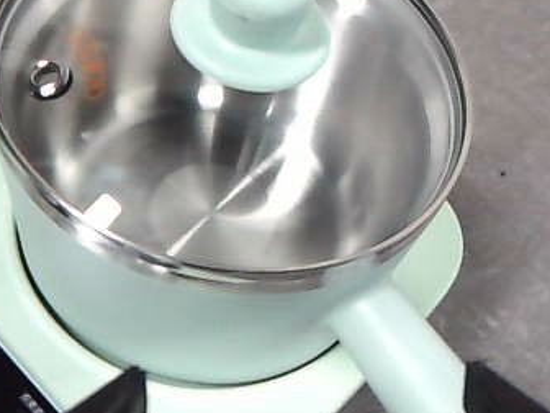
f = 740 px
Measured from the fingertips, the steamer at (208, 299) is 3.6 in away.
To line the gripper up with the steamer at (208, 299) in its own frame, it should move 1.1 in to the left and 1.0 in down.
